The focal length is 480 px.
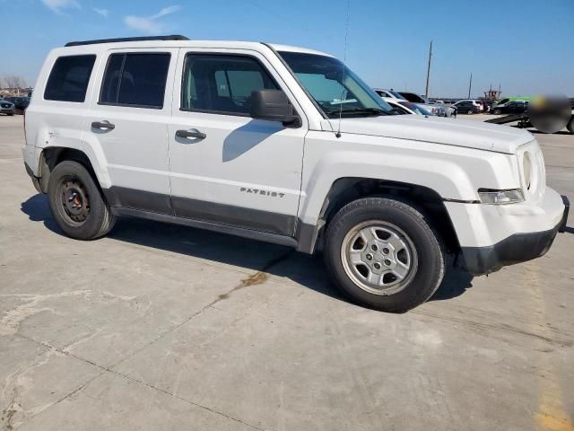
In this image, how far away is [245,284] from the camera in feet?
13.4

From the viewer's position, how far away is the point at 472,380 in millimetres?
2768

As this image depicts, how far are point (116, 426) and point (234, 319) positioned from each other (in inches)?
48.1

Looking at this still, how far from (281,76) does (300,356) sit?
2105 millimetres

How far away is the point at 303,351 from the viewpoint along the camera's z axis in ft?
9.95

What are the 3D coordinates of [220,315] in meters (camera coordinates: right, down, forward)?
(-0.49, 0.73, 3.49)

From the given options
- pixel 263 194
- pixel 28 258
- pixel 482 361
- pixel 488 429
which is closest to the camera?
pixel 488 429

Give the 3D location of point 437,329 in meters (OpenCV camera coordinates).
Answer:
(1.05, 0.80, 3.35)

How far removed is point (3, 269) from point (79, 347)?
1.80 meters

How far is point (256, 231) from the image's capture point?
13.1 feet

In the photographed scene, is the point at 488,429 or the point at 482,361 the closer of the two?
the point at 488,429

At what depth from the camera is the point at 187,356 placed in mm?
2941

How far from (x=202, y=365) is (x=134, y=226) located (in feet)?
10.9

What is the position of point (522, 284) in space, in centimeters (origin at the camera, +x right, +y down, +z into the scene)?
(208, 61, 423)

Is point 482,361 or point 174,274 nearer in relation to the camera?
point 482,361

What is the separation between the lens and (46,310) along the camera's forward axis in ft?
11.5

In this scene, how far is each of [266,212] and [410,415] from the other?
6.31 feet

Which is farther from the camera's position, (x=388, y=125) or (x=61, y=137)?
(x=61, y=137)

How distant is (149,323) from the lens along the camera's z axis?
3342 mm

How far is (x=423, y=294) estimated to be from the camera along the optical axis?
3.43m

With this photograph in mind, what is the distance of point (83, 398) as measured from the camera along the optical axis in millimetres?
2533

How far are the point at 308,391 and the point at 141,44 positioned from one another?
3.49 m

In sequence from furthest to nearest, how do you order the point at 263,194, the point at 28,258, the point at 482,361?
the point at 28,258 → the point at 263,194 → the point at 482,361
